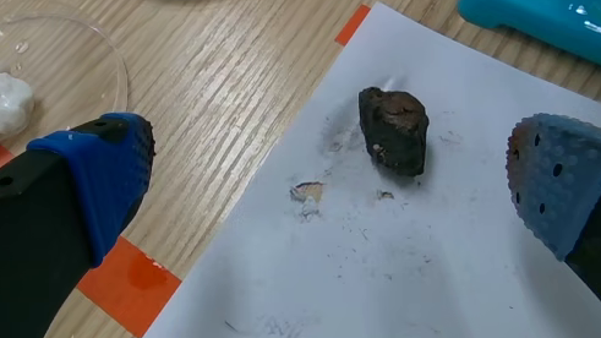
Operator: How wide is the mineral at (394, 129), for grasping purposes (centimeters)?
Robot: 1.9 centimeters.
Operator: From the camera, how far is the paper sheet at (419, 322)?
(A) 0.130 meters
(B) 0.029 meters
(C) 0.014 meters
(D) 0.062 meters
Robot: A
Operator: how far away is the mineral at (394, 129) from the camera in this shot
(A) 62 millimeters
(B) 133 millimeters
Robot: B
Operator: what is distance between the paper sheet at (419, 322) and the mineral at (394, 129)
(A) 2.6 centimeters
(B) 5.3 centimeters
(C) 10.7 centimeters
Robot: B
